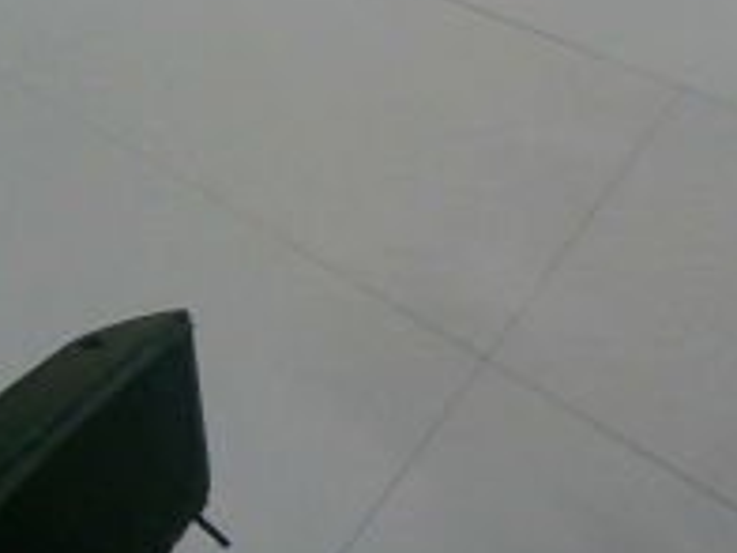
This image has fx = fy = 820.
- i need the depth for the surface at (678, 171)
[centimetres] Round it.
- Around 20 centimetres.
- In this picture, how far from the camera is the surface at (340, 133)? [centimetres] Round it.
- Around 24 centimetres.
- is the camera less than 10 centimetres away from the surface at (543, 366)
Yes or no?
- No.
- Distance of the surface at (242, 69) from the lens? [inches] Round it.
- Around 11 inches.
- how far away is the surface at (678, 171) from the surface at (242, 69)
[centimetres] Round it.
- Around 14 centimetres.
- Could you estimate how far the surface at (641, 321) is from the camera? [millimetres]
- Around 185 millimetres.
